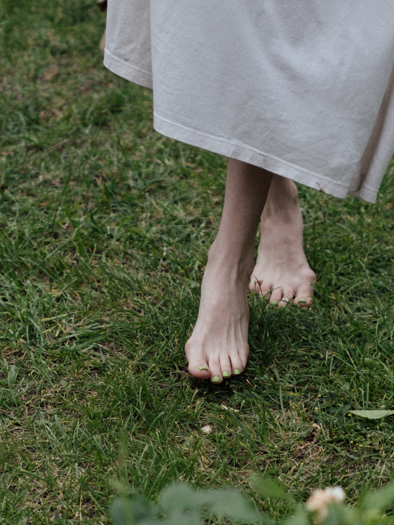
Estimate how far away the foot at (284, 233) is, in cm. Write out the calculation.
Edge pixels: (292, 180), (271, 303)
Actual size: about 19.0 cm
Size in the image = sqrt((292 - 271)^2 + (303 - 180)^2) = 125 px
Focal length: about 1290 px
Distance from the camera = focal length * actual size / size in the image = 1290 * 19.0 / 125 = 196.1 cm
